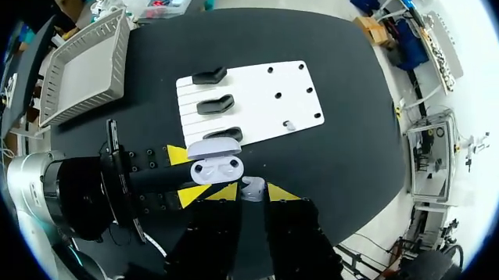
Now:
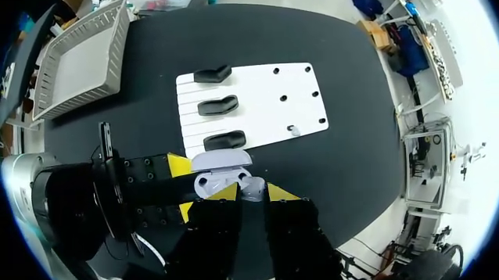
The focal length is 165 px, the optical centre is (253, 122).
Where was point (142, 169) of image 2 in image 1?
[145, 158]
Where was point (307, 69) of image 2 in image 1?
[301, 66]
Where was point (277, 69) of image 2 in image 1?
[271, 68]
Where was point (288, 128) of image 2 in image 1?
[284, 124]
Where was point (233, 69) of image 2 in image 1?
[229, 70]
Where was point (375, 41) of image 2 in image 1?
[373, 37]
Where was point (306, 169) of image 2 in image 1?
[304, 163]
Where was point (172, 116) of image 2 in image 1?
[173, 117]
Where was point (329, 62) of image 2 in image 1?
[323, 59]
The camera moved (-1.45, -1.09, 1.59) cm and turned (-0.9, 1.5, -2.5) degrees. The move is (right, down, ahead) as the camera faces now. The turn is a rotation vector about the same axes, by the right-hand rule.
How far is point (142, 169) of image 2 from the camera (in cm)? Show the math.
Match in image 1: (145, 158)
Lens distortion: too large to triangulate
Estimated depth ≈ 11.2 cm
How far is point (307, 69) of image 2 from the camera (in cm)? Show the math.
Match in image 1: (301, 66)
Lens distortion: small
With the camera's turn undone = (301, 66) rotated by (0.9, -1.5, 2.5) degrees = (299, 66)
Disparity in x = 299 − 307 = -8 px, too small to triangulate
Estimated depth ≈ 34.8 cm
